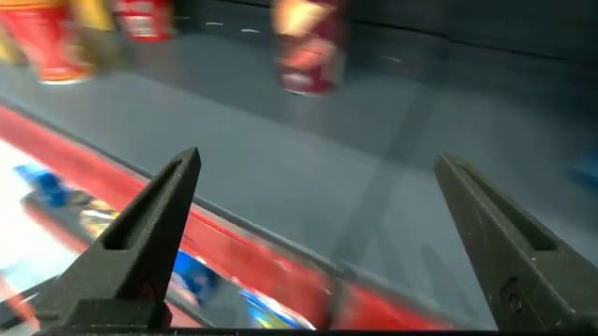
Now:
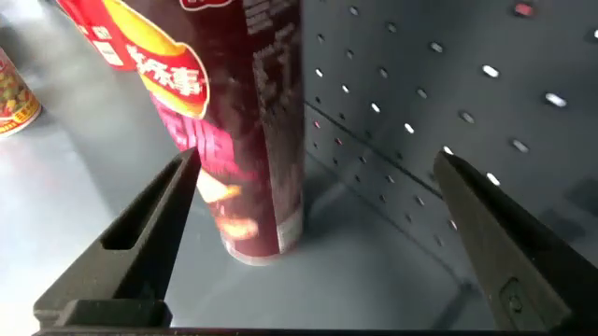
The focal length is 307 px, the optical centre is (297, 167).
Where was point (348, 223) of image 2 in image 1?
[362, 73]
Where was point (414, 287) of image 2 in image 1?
[415, 88]
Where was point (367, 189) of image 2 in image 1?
[368, 50]
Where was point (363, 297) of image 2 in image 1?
[390, 95]
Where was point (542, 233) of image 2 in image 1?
on the gripper
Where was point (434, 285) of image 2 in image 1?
[425, 85]
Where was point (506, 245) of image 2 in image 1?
on the gripper
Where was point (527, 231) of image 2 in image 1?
on the gripper
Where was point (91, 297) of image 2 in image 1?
on the gripper
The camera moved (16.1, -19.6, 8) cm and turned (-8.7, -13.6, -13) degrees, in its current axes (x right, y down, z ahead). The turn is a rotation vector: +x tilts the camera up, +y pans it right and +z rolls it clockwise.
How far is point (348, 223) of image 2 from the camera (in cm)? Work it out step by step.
In image 1: (362, 73)
Lens distortion: small
Corrected for the turn = (362, 73) rotated by (8.7, 13.6, 13) degrees = (480, 37)
Shift in y = 37 - 223 = -186 px
Pixels from centre = 37 - 167 = -130 px
Depth = (focal length · move down - pixels from centre · move ahead) / shift = (307 · (-19.6) - (-130) · 8) / (-186) = (-6017.2 - (-1040)) / (-186) = -4977.2 / (-186) = 26.8 cm
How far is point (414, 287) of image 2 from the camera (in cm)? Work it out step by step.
In image 1: (415, 88)
Lens distortion: small
Corrected for the turn = (415, 88) rotated by (8.7, 13.6, 13) degrees = (542, 65)
Shift in y = 65 - 287 = -222 px
Pixels from centre = 65 - 167 = -102 px
Depth = (focal length · move down - pixels from centre · move ahead) / shift = (307 · (-19.6) - (-102) · 8) / (-222) = (-6017.2 - (-816)) / (-222) = -5201.2 / (-222) = 23.4 cm
